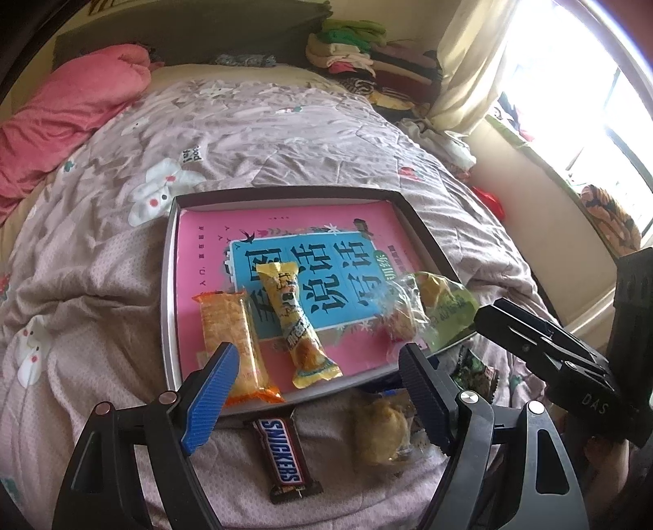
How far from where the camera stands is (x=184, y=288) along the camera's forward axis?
0.209 meters

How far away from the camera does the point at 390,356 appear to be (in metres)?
0.216

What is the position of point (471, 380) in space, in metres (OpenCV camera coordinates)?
(0.156, 0.105, 0.213)

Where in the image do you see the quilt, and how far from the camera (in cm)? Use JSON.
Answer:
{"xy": [306, 135], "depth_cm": 48.1}

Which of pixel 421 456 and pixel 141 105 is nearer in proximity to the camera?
pixel 421 456

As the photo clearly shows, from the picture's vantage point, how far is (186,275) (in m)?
0.217

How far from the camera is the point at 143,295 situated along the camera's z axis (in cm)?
17.5

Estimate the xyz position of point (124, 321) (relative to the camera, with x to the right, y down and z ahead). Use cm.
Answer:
(-17.1, 3.7, 16.8)

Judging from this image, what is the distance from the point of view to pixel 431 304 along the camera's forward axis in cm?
24.6

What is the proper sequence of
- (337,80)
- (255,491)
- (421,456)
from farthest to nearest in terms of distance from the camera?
(337,80), (421,456), (255,491)

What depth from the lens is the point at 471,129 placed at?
3.782ft

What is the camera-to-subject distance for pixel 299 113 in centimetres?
56.8

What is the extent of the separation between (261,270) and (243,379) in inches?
3.88

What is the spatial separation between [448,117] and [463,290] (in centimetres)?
161.3

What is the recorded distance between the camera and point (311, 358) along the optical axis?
0.595 ft

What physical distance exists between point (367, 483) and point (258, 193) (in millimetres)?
315

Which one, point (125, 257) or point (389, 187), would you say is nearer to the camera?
point (125, 257)

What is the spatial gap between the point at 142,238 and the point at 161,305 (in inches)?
3.78
